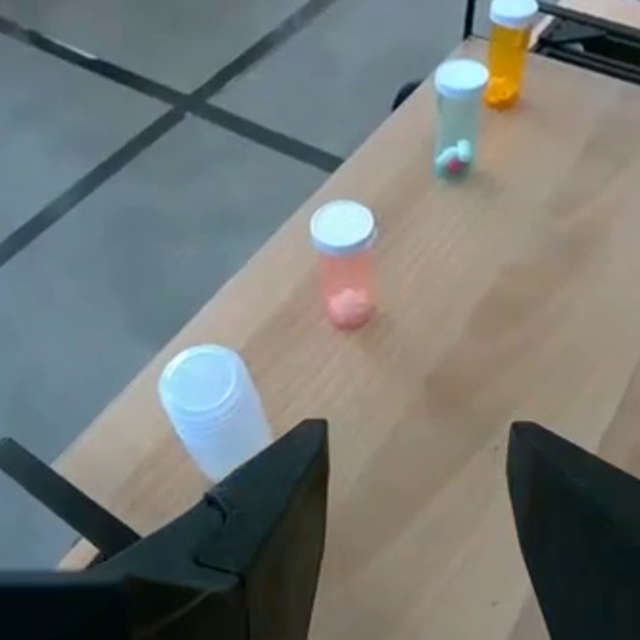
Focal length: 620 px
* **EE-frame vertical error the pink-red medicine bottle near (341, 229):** 1.2 cm up.
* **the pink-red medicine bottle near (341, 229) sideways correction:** 2.4 cm to the left.
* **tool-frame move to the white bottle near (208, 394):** 6.8 cm to the left; 3.6 cm down; 10.2 cm forward.
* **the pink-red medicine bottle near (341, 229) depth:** 25.5 cm.
